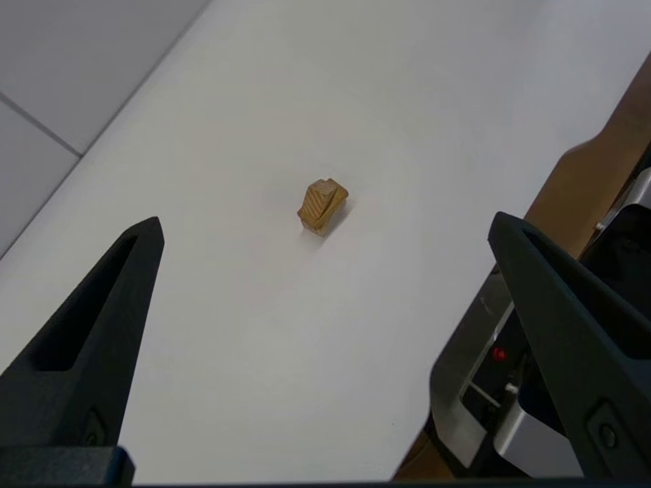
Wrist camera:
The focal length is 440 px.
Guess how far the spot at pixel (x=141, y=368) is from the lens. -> ~54.3 centimetres
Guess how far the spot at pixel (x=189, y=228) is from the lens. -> ~59.1 centimetres
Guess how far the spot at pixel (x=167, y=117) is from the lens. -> ~64.6 centimetres
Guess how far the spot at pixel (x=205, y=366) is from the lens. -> ~53.5 centimetres
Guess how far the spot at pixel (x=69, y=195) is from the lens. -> ~62.7 centimetres
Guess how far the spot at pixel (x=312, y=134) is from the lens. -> ~61.1 centimetres
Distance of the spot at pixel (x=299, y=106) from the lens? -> ~62.6 centimetres
